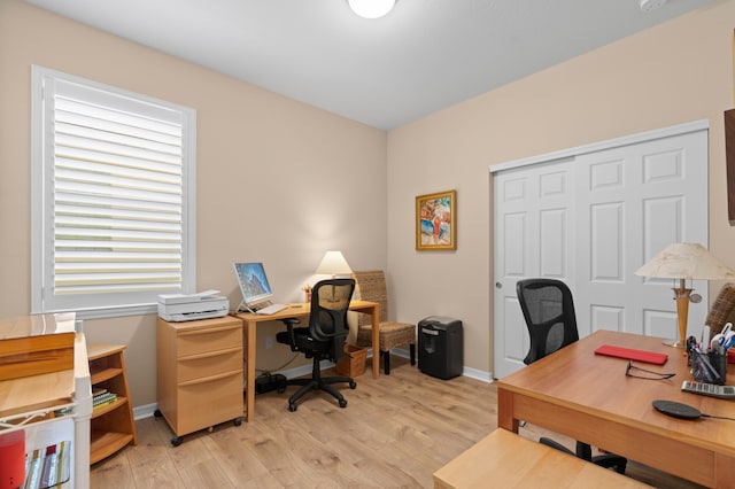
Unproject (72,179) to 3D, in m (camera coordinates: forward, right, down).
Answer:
(2.38, -1.99, -0.44)

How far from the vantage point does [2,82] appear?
84.4 inches

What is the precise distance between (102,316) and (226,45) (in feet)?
7.11

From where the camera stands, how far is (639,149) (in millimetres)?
2547

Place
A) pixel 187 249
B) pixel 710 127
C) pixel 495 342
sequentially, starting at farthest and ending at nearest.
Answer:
pixel 495 342 → pixel 187 249 → pixel 710 127

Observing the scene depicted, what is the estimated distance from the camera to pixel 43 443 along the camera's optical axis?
2.85 ft

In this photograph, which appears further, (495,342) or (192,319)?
(495,342)

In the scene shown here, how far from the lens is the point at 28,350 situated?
1011 millimetres

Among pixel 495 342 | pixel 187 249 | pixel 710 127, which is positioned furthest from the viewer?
pixel 495 342

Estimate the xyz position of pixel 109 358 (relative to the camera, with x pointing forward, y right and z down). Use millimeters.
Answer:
(2342, -1718, 762)

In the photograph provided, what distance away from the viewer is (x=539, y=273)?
3.13 metres

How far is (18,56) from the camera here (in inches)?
86.4

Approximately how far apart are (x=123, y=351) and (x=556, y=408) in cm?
269

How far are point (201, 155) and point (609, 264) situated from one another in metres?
3.39

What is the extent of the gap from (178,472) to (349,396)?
54.8 inches

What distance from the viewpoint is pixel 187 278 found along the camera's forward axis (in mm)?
2871

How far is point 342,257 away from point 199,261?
1378 mm

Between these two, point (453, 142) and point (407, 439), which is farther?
point (453, 142)

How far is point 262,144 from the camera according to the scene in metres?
3.34

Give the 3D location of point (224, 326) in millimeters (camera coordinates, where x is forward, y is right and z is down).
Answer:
(2461, -1001, 575)

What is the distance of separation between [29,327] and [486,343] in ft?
10.7

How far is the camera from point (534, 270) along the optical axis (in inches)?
124
